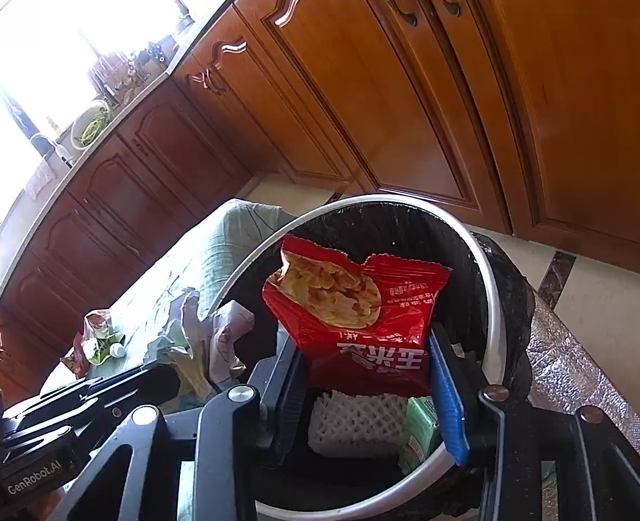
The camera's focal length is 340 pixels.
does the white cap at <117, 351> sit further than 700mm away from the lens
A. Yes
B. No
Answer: B
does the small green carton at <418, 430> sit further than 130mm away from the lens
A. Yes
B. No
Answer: A
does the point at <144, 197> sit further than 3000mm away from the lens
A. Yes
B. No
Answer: B
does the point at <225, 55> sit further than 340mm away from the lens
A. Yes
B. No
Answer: A
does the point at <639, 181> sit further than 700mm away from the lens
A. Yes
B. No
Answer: B
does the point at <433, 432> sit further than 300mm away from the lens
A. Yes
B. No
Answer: B
